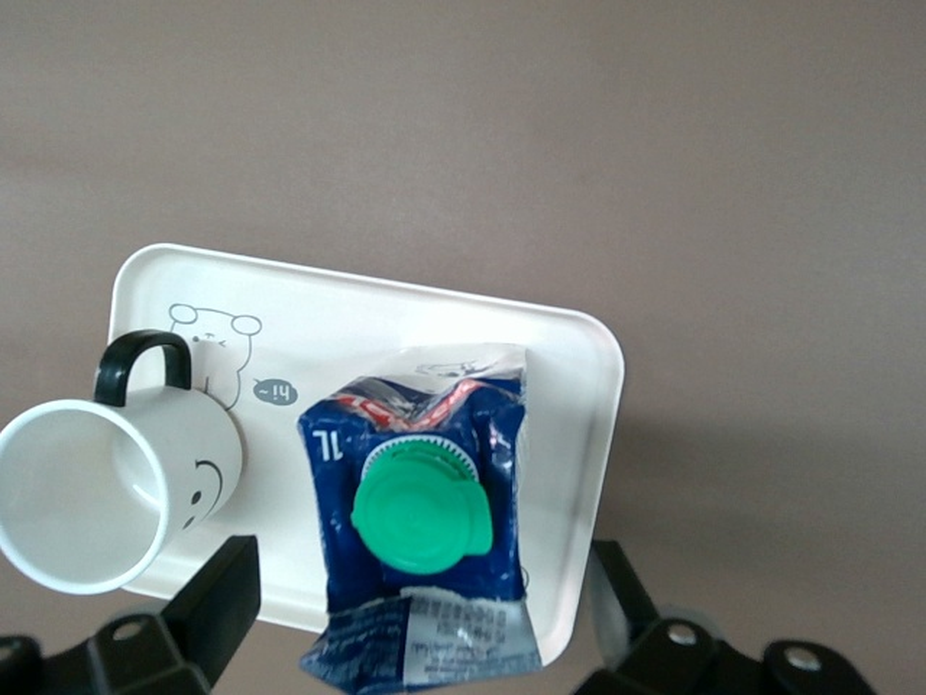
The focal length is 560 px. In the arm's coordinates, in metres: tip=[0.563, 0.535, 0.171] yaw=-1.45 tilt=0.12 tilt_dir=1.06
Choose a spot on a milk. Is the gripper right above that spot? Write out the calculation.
Milk: pixel (420, 521)
Where the gripper would land: (429, 553)
Gap right in the image ≈ 0.002 m
Gap up in the image ≈ 0.019 m
Image right, in the arm's axes = (cos(yaw), sin(yaw)) = (cos(-1.45), sin(-1.45)) = (0.121, -0.993)
Image up, in the arm's axes = (-sin(yaw), cos(yaw)) = (0.993, 0.121)
Move = gap right · image right + gap up · image up = 0.002 · (0.121, -0.993) + 0.019 · (0.993, 0.121) = (0.019, 0.000) m
Target = tip + move = (0.563, 0.535) + (0.019, 0.000) = (0.582, 0.535) m
Distance to move = √(0.019² + 0.000²) = 0.019 m
Lined up (within 0.02 m)? 0.019 < 0.02, so yes
